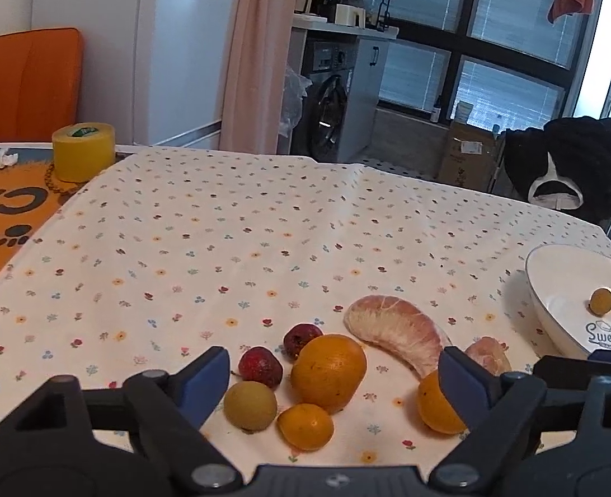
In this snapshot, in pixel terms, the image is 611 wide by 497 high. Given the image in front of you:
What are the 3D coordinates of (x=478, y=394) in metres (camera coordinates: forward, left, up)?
(0.101, -0.047, -0.040)

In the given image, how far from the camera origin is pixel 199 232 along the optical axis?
0.37 meters

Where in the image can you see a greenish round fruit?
[251,405]

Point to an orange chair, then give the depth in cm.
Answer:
[22,82], 82.6 cm

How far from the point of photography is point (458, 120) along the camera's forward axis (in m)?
2.56

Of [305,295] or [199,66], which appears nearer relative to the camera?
[305,295]

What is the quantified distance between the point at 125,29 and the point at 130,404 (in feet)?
3.25

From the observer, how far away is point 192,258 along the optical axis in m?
0.33

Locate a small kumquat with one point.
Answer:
[305,427]

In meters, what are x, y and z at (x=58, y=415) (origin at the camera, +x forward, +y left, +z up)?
(0.078, 0.058, -0.038)

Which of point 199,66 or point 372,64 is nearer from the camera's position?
point 199,66

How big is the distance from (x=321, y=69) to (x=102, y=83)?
3.397ft

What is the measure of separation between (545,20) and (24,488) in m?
3.00

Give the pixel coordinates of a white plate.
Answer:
(559, 273)

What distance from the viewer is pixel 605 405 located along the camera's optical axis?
7.2 centimetres

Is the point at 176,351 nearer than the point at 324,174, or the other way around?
the point at 176,351

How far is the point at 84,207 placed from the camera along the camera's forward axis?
0.35 meters

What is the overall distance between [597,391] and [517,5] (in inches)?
114.91

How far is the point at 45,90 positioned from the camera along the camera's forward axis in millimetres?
815

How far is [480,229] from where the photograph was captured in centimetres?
46.1

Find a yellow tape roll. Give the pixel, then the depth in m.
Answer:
[81,151], 0.413 m

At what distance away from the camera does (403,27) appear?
2.52 metres
